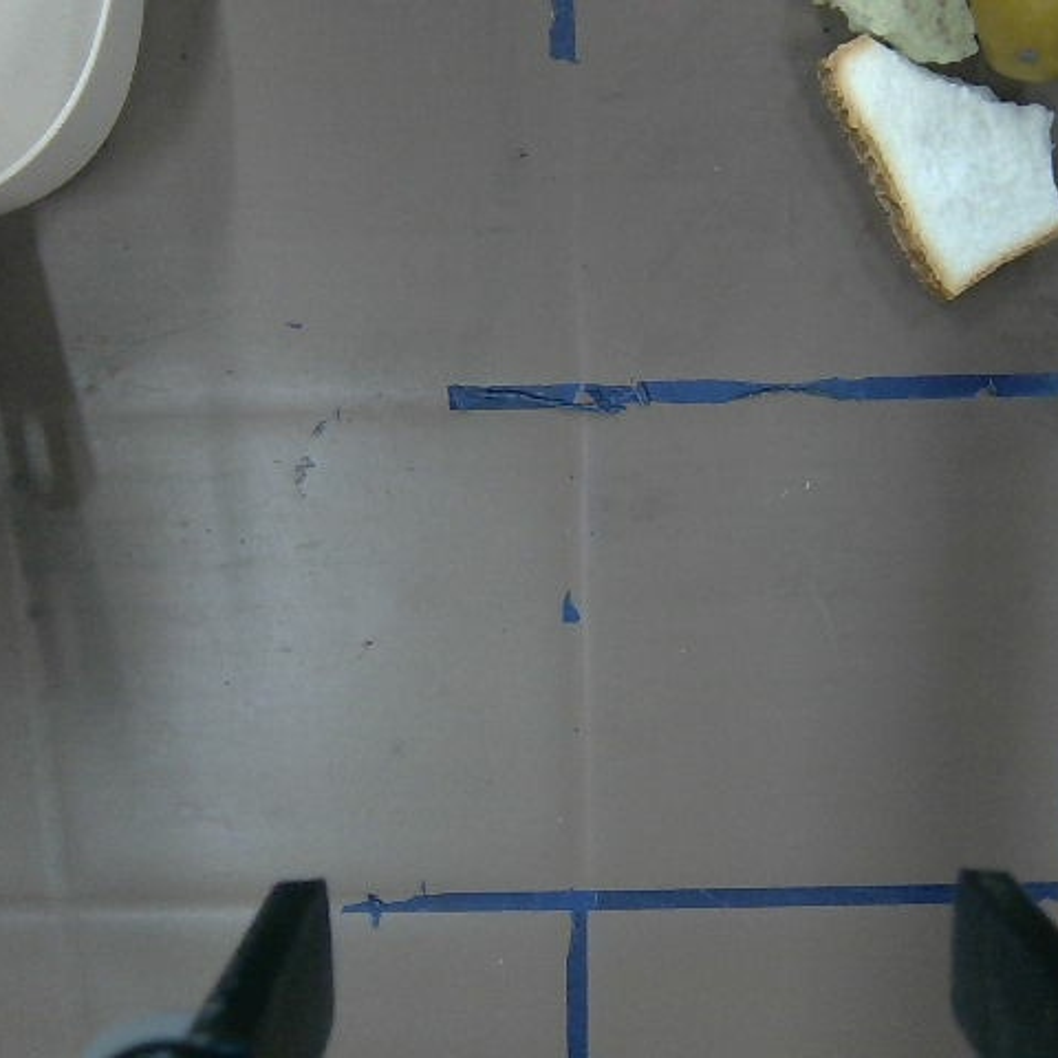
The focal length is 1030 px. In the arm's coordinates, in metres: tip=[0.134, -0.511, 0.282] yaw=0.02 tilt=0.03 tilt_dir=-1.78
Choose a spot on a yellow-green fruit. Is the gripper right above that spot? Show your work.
Yellow-green fruit: at (1032, 38)
Going straight down, the gripper lands at: (593, 563)
Offset right in the image ≈ 0.161 m
Offset up in the image ≈ 0.200 m
Image right, in the arm's axes = (cos(yaw), sin(yaw)) = (cos(0.02), sin(0.02)) = (1.000, 0.020)
Image up, in the arm's axes = (-sin(yaw), cos(yaw)) = (-0.020, 1.000)
Move = offset right · image right + offset up · image up = 0.161 · (1.000, 0.020) + 0.200 · (-0.020, 1.000) = (0.157, 0.203) m
New position = tip + move = (0.134, -0.511) + (0.157, 0.203) = (0.291, -0.308) m
Length of the move = √(0.157² + 0.203²) = 0.257 m
Lined up (within 0.02 m)? 0.257 ≥ 0.02, so no
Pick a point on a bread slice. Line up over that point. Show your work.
Bread slice: at (955, 155)
Going straight down, the gripper lands at: (593, 563)
Offset right in the image ≈ 0.146 m
Offset up in the image ≈ 0.166 m
Image right, in the arm's axes = (cos(yaw), sin(yaw)) = (cos(0.02), sin(0.02)) = (1.000, 0.020)
Image up, in the arm's axes = (-sin(yaw), cos(yaw)) = (-0.020, 1.000)
Move = offset right · image right + offset up · image up = 0.146 · (1.000, 0.020) + 0.166 · (-0.020, 1.000) = (0.143, 0.169) m
New position = tip + move = (0.134, -0.511) + (0.143, 0.169) = (0.277, -0.342) m
Length of the move = √(0.143² + 0.169²) = 0.221 m
Lined up before moving (within 0.02 m)? 0.221 ≥ 0.02, so no
